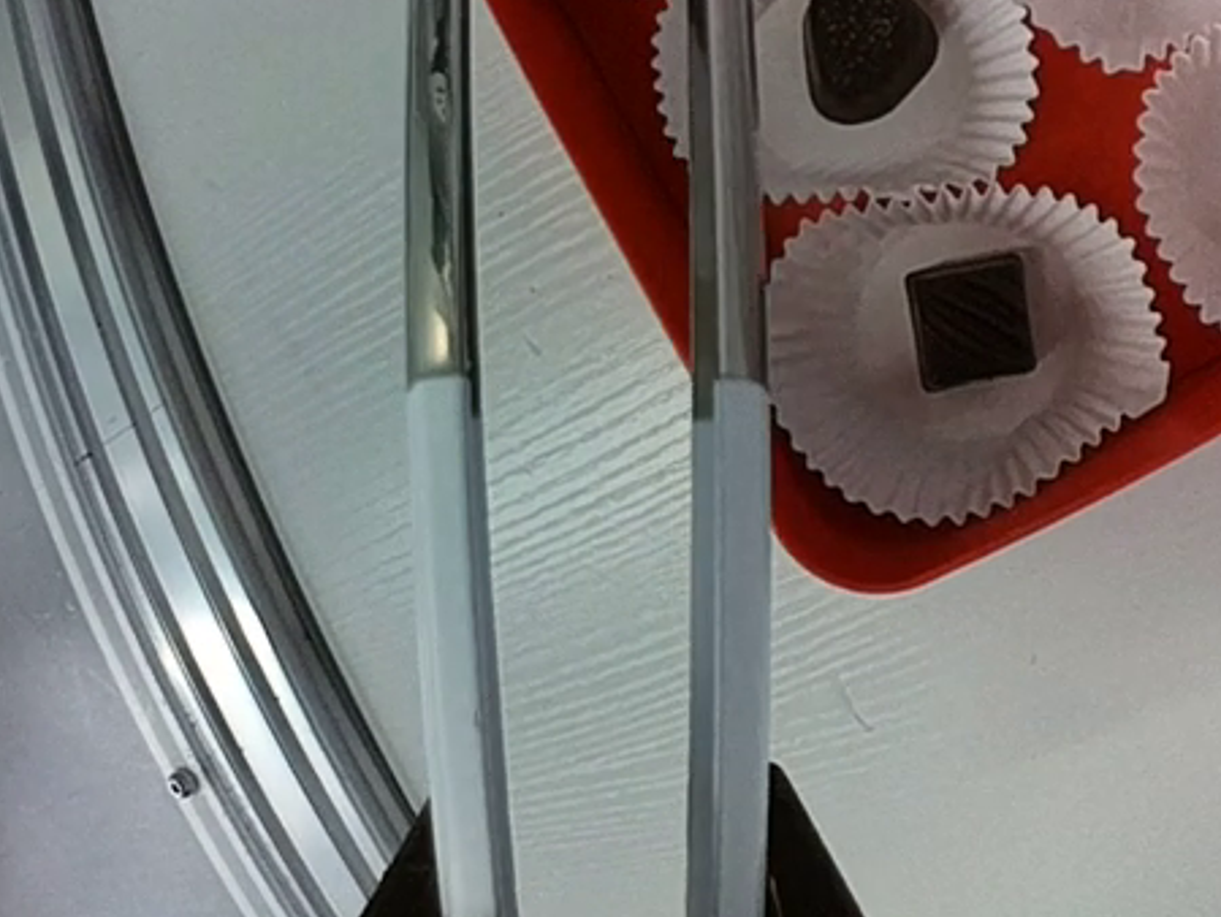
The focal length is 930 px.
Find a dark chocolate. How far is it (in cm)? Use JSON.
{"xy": [970, 305], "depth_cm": 18.7}
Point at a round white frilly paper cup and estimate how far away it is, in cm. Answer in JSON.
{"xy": [910, 454], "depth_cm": 19.1}
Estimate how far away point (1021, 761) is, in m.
0.204
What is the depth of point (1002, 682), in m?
0.205
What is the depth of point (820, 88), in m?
0.195
